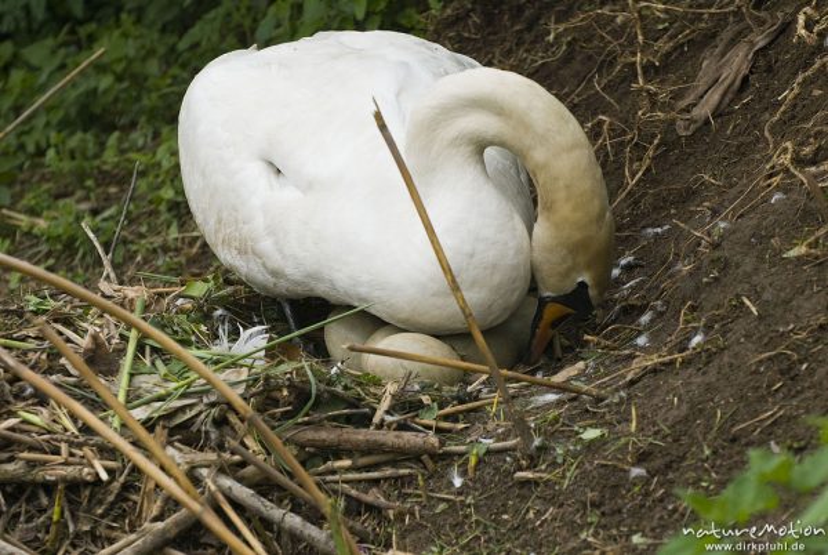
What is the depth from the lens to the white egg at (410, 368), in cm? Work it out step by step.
Edge pixels: (362, 353), (462, 377)
Real span across the line of sight ≈ 39.6 cm
Span in the image = √((462 − 362)² + (377 − 353)²) = 103 px
Focal length ≈ 2970 px
Distance from the camera = focal length × real span / span in the image = 2970 × 39.6 / 103 = 1141.9 cm
